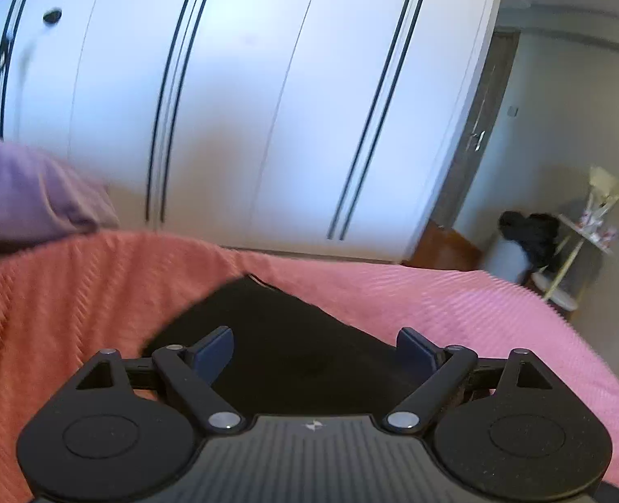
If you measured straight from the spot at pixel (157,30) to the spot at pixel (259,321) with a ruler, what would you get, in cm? 122.4
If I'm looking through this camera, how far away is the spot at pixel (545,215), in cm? 170.5
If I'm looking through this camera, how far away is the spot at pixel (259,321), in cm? 30.5
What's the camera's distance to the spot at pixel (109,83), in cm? 90.4
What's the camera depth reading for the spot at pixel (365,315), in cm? 43.2
